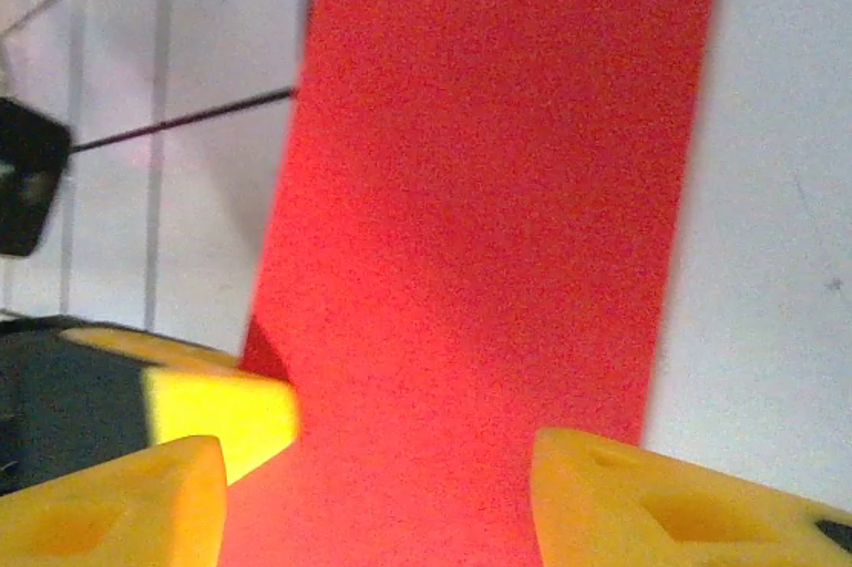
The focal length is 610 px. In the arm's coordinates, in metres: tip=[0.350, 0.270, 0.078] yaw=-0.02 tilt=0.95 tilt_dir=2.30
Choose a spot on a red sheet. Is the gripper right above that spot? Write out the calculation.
Red sheet: pixel (469, 242)
Going straight down, the gripper lands at: (545, 426)
Offset right in the image ≈ -0.013 m
Offset up in the image ≈ 0.042 m
Image right, in the arm's axes = (cos(yaw), sin(yaw)) = (cos(-0.02), sin(-0.02)) = (1.000, -0.020)
Image up, in the arm's axes = (-sin(yaw), cos(yaw)) = (0.020, 1.000)
Move = offset right × image right + offset up × image up = -0.013 × (1.000, -0.020) + 0.042 × (0.020, 1.000) = (-0.012, 0.042) m
Goal = tip + move = (0.350, 0.270) + (-0.012, 0.042) = (0.338, 0.312) m
Length of the move = √((-0.012)² + 0.042²) = 0.044 m
Lined up (within 0.02 m)? 0.044 ≥ 0.02, so no
